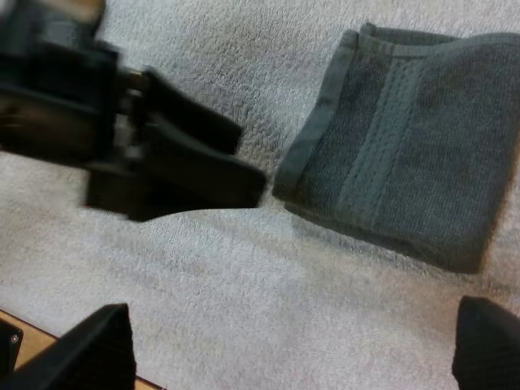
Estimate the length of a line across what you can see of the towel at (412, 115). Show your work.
Physical size ≈ 15.3 cm
Edge pixels: (371, 241), (440, 35)
Apparent size = sqrt((440 - 371)^2 + (241 - 35)^2) = 217 px
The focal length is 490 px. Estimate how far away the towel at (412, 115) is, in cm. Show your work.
Distance from the camera = focal length * physical size / apparent size = 490 * 15.3 / 217 = 34.5 cm
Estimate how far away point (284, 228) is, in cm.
38.8
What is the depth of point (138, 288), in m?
0.44
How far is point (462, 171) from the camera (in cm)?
32.4
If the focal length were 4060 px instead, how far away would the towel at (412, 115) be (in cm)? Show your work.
Distance from the camera = focal length * physical size / apparent size = 4060 * 15.3 / 217 = 286.3 cm
